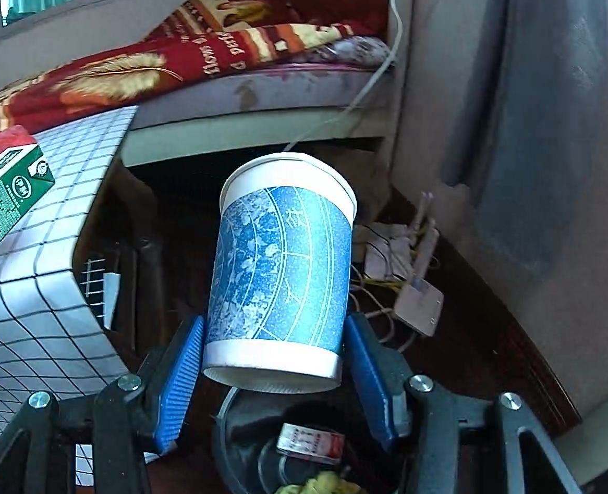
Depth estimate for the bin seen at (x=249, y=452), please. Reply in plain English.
About 45.6 cm from the camera.
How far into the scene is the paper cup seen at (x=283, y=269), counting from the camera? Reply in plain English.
I'd say 10.5 cm.
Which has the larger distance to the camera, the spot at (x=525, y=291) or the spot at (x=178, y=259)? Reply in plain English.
My answer is the spot at (x=178, y=259).
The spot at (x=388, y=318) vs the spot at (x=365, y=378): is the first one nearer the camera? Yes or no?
No
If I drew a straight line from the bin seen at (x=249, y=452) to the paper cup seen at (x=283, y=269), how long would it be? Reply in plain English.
My estimate is 49.6 cm.
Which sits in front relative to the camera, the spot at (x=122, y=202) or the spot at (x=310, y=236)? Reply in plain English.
The spot at (x=310, y=236).
